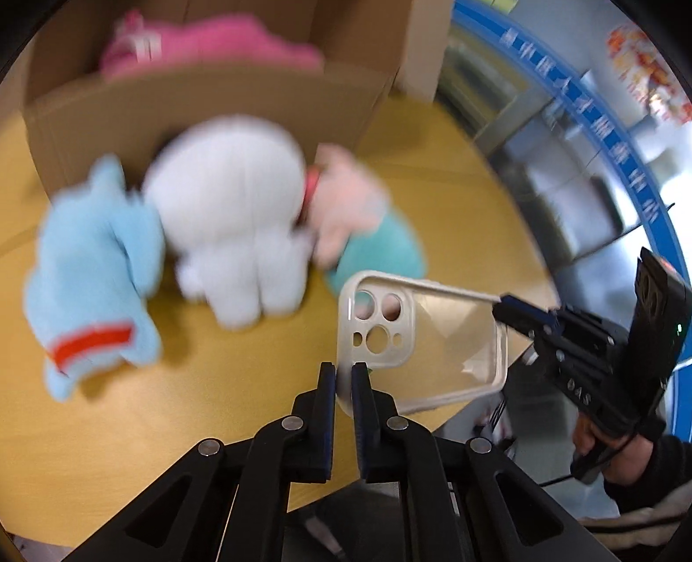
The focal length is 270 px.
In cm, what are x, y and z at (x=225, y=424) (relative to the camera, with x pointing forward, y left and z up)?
(21.0, 11.4, -13.4)

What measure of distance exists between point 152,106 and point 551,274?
886mm

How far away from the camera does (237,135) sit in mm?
197

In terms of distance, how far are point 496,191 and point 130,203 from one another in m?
0.777

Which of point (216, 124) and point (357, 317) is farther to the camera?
point (216, 124)

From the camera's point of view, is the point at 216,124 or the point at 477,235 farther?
the point at 477,235

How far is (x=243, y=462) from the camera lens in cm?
5.9

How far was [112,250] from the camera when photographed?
15.5cm

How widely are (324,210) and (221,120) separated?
14.9 cm

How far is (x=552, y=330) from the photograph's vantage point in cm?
15.8

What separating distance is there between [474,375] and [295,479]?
0.145 metres

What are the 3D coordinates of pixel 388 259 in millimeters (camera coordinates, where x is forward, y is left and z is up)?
(243, -39, 19)

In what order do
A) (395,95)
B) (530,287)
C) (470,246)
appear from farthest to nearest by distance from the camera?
(395,95), (530,287), (470,246)

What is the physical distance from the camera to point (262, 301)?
0.776ft

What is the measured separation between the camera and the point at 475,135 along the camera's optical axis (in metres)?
0.693

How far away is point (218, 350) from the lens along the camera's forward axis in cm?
23.6

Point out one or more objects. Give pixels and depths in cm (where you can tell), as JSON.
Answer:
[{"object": "table", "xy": [125, 436]}, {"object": "case", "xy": [421, 344], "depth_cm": 15.7}]

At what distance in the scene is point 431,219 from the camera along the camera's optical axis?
0.444 m
